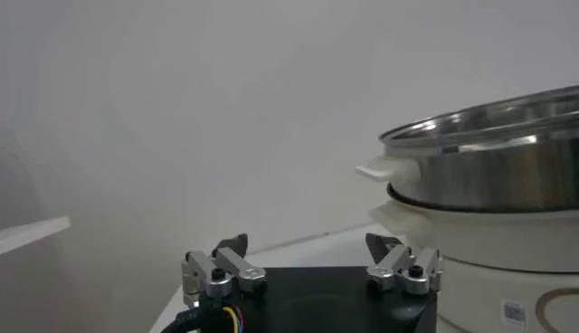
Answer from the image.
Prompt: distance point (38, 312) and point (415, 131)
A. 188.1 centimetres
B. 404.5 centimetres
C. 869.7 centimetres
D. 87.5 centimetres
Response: D

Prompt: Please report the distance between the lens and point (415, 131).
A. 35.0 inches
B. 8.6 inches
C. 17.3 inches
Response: C

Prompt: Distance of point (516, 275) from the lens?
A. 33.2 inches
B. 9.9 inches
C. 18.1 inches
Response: B

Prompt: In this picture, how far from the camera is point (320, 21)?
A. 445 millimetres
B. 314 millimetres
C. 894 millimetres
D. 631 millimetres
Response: D

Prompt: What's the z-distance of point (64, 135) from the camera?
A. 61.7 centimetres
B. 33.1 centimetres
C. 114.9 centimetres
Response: A

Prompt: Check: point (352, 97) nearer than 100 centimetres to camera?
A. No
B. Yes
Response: B

